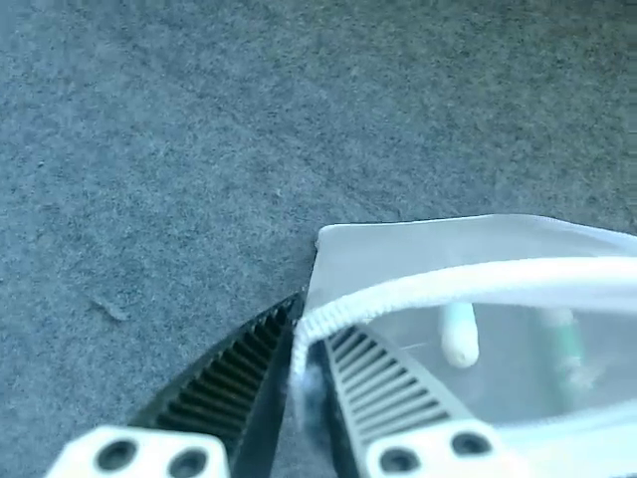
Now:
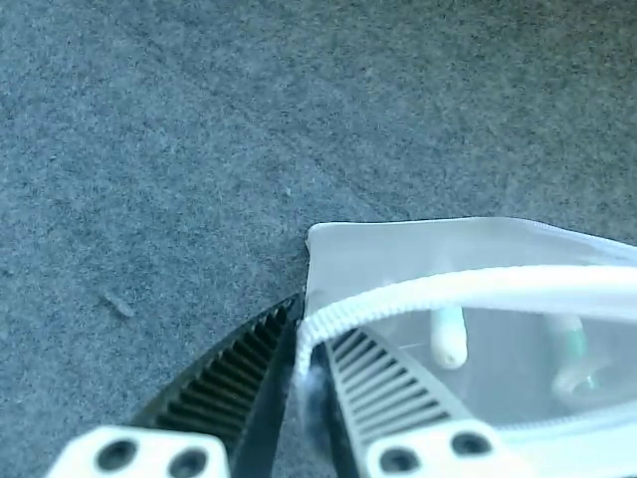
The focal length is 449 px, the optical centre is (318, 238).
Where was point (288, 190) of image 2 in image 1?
[277, 191]
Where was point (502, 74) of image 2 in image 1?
[487, 70]
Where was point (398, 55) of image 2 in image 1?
[383, 53]
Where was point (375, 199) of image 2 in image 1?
[365, 198]
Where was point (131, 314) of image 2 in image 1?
[124, 317]
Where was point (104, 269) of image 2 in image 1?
[95, 273]
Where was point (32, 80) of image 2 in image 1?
[17, 86]
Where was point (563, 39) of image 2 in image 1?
[547, 34]
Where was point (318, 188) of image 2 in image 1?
[308, 188]
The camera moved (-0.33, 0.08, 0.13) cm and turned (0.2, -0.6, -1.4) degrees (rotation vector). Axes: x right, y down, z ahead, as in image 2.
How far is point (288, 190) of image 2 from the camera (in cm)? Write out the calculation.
In image 1: (277, 191)
Lens distortion: small
Without the rotation = (277, 191) rotated by (-0.2, 0.6, 1.4) degrees = (283, 192)
Parallax in x = 283 - 288 = -5 px, too small to triangulate
Depth ≈ 31.4 cm
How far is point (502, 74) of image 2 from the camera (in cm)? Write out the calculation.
In image 1: (487, 70)
Lens distortion: small
Without the rotation = (487, 70) rotated by (-0.2, 0.6, 1.4) degrees = (496, 75)
Parallax in x = 496 - 502 = -6 px, too small to triangulate
Depth ≈ 33.3 cm
